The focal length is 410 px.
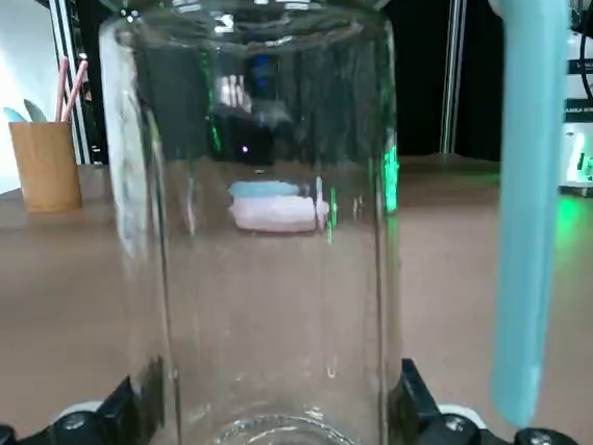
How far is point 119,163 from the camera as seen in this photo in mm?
98

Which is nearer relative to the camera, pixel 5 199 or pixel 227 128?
pixel 227 128

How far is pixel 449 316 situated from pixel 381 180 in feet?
0.65

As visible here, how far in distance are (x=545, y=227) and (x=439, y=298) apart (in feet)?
0.74

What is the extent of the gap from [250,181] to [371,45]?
0.04 m

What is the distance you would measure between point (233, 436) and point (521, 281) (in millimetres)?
77

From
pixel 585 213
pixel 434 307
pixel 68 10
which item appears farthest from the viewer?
pixel 68 10

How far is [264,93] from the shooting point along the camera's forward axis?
0.09 metres

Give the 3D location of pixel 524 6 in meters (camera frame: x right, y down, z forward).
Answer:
(0.039, -0.037, 0.070)

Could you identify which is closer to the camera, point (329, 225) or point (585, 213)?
point (329, 225)

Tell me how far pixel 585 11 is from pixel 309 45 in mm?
767

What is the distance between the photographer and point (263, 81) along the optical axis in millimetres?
92

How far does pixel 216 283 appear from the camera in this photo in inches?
3.95

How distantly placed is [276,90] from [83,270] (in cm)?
34.7

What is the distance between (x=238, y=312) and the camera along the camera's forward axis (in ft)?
0.33

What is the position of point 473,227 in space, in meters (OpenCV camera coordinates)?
(0.212, 0.006, 0.480)

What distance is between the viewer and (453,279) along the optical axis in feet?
1.08

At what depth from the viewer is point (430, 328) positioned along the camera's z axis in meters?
0.25

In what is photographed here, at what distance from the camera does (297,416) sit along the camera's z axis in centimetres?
10.2

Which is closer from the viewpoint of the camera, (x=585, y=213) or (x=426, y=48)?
(x=585, y=213)

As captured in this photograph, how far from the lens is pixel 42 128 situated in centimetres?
57.3

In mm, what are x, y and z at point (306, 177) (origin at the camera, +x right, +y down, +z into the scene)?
(3, -11, 99)

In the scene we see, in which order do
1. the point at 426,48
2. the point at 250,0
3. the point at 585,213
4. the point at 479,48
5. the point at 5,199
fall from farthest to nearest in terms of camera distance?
the point at 426,48
the point at 479,48
the point at 5,199
the point at 585,213
the point at 250,0
